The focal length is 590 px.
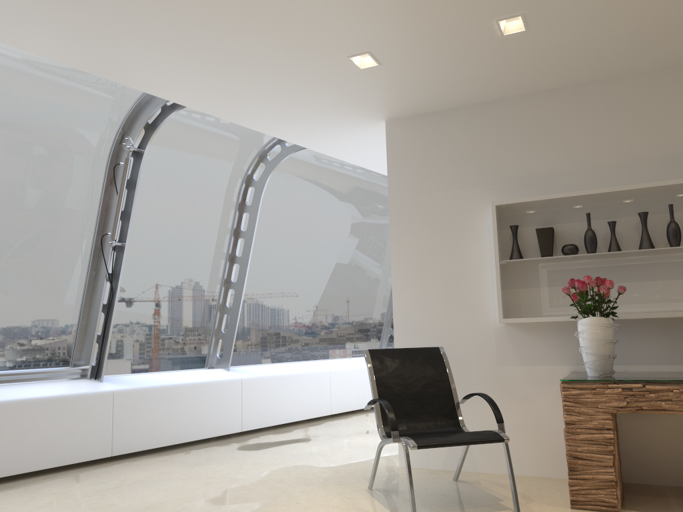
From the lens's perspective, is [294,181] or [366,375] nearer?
[294,181]

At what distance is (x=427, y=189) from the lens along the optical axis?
4.91m

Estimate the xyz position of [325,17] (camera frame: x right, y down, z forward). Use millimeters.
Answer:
(-92, -1394, 3457)

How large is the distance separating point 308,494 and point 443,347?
5.04 ft

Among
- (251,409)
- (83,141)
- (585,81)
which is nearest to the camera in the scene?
(585,81)

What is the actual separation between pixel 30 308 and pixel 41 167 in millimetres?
1234

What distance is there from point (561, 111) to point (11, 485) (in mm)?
5079

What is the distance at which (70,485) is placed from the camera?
14.6ft

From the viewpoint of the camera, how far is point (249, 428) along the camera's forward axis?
258 inches

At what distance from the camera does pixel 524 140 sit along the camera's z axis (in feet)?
15.1

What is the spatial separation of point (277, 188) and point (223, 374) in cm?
226

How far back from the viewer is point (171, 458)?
5.38 m

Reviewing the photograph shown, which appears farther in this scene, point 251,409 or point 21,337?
point 251,409

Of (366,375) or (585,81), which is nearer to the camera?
(585,81)

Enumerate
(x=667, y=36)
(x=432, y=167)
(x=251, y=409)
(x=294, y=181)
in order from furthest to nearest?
1. (x=294, y=181)
2. (x=251, y=409)
3. (x=432, y=167)
4. (x=667, y=36)

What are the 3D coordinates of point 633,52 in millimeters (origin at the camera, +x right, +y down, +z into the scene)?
(1980, -1380, 4005)

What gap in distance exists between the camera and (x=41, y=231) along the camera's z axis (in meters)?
5.12

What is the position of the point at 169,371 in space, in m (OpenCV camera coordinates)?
(-1.85, 1.24, 6.36)

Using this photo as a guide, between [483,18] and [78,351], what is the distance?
4.51 m

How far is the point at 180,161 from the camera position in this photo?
6.02m

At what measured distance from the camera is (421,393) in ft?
13.6

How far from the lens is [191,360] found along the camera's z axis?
6.63 m

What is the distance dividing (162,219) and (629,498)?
4706 millimetres
